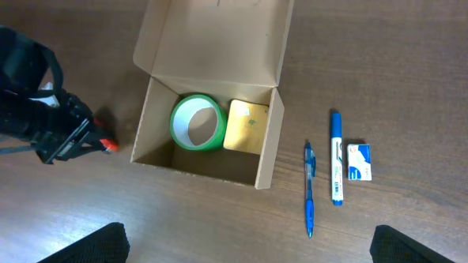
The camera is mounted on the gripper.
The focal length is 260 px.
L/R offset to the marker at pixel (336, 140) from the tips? Right 128 mm.
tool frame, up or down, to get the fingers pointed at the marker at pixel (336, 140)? Down.
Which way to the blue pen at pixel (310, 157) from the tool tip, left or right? Right.
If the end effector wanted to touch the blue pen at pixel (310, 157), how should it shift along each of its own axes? Right 91 mm; down 118 mm; forward 283 mm.
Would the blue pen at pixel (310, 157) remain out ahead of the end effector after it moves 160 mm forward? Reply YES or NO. YES.
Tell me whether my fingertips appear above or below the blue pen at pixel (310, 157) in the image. Below.
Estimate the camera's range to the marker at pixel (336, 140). 388 mm.
